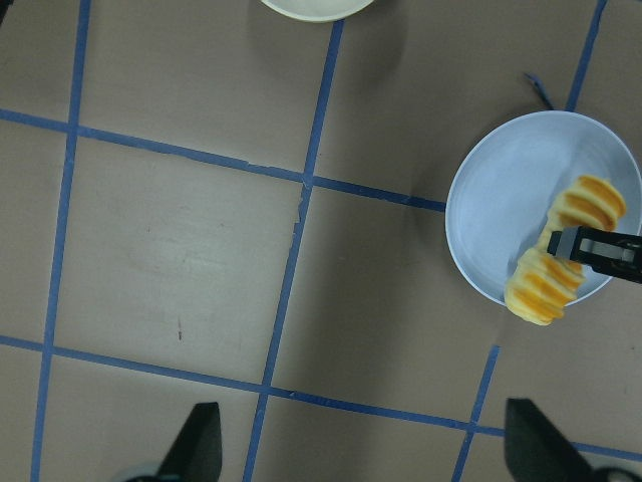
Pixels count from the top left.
left/right shift for the bread seen at (x=545, y=281): Right: 19 centimeters.
remaining stroke from the fingertips to the bread seen at (x=545, y=281): 28 centimeters.
